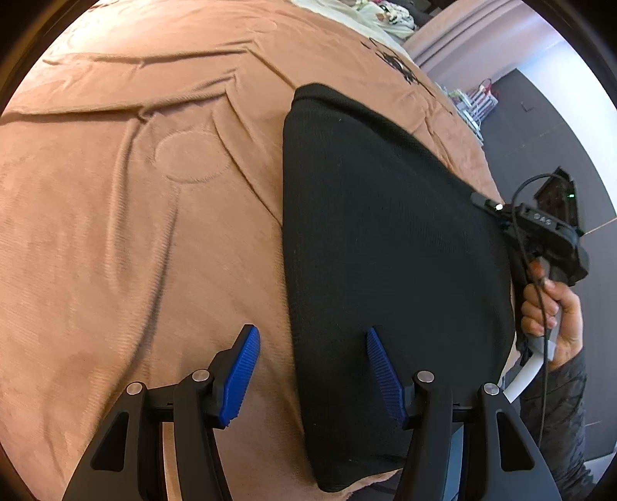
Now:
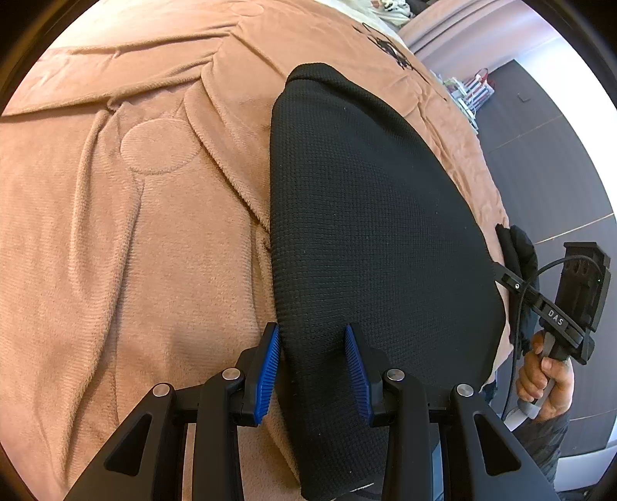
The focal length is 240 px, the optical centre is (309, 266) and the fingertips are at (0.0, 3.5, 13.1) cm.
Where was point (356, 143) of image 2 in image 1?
[371, 160]
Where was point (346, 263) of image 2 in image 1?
[363, 267]
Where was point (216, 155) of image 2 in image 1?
[246, 168]
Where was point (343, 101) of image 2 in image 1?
[352, 119]
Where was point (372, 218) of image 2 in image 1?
[385, 228]
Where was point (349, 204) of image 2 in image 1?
[364, 216]
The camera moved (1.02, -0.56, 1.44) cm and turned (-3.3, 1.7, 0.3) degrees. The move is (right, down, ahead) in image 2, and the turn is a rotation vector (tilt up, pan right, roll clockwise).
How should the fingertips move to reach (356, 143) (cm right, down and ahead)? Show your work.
In image 1: (371, 160)
Lens distortion: too large to triangulate
Depth by eye ≈ 16.0 cm
Right of the camera ≈ 3.6 cm
Down from the camera ≈ -9.2 cm
Offset = (right, down, depth) - fingertips = (3.6, -9.2, 16.0) - (0.0, 3.5, 13.1) = (3.6, -12.7, 2.9) cm
Between the fingers? no
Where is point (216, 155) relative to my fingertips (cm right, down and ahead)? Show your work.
In image 1: (246, 168)
Lens distortion: too large to triangulate
Depth by eye ≈ 12.4 cm
Right of the camera ≈ -5.5 cm
Down from the camera ≈ -6.6 cm
Offset = (right, down, depth) - fingertips = (-5.5, -6.6, 12.4) - (0.0, 3.5, 13.1) = (-5.5, -10.1, -0.7) cm
Between the fingers? no
